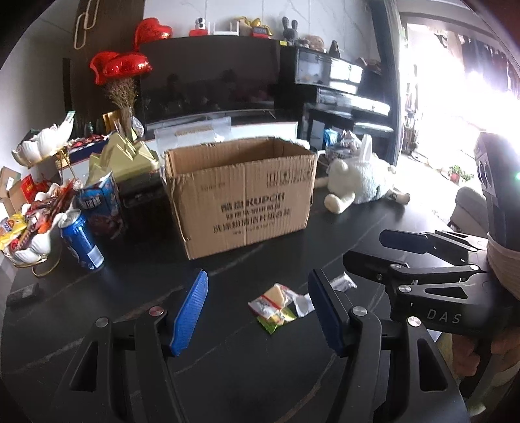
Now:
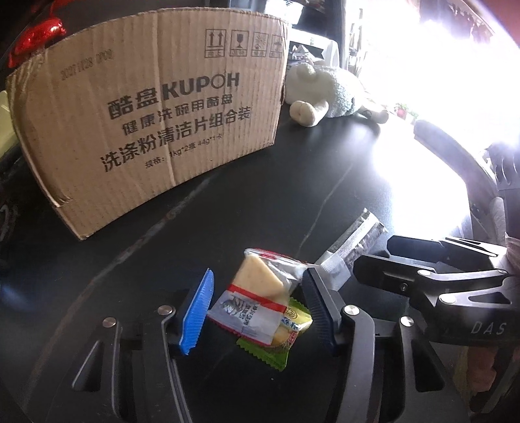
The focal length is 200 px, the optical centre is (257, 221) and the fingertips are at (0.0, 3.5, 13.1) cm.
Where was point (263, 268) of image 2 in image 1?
[278, 292]
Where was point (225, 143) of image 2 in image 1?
[275, 227]
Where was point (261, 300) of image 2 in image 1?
[272, 303]
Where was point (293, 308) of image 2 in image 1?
[285, 310]
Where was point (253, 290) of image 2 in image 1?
[270, 298]
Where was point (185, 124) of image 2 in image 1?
[255, 217]
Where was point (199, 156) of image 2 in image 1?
[260, 233]
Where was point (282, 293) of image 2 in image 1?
[282, 303]
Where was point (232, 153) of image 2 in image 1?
[278, 232]
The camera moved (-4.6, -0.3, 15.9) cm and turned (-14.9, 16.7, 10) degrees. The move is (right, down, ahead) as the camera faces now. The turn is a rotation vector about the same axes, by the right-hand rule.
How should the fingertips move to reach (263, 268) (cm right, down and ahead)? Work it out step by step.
Same point in image 1: (278, 292)
Lens distortion: too large to triangulate
Depth by eye ~ 12.3 cm
Right of the camera = (x - centre x) * depth / focal length = (263 - 257) * 12.3 / 200 = 0.4 cm
Down from the camera = (y - centre y) * depth / focal length = (268 - 221) * 12.3 / 200 = 2.9 cm
From the fingertips = (right, down, depth) - fingertips = (0.4, 2.9, 12.3) - (0.0, 3.5, 13.1) = (0.4, -0.6, -0.8) cm
Would closing now pinch that exact spot? yes
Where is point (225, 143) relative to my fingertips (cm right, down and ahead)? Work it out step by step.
Same point in image 1: (275, 227)
Lens distortion: too large to triangulate
Depth by eye ~ 17.6 cm
Right of the camera ~ -3.0 cm
Down from the camera ~ -7.3 cm
From the fingertips = (right, down, depth) - fingertips = (-3.0, -7.3, 17.6) - (0.0, 3.5, 13.1) = (-3.0, -10.8, 4.5) cm
Would closing now pinch that exact spot? no
